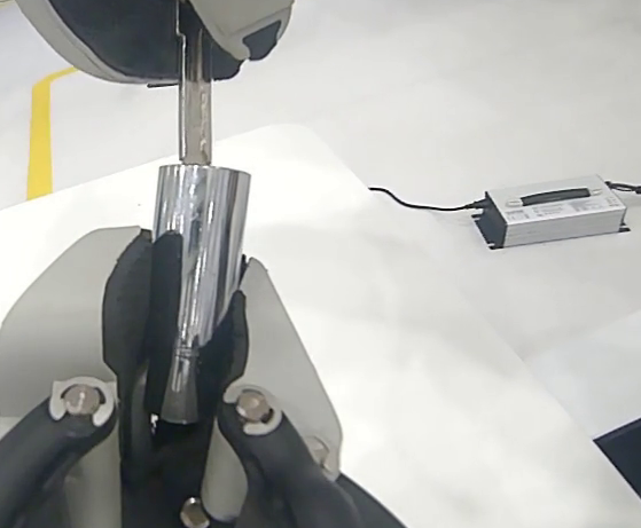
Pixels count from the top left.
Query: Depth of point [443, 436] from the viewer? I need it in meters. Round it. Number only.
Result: 0.38
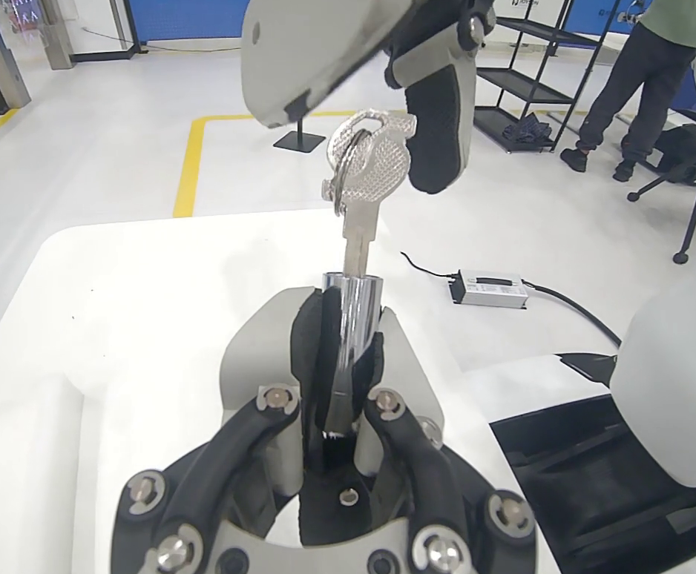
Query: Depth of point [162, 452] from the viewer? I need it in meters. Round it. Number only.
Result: 0.33
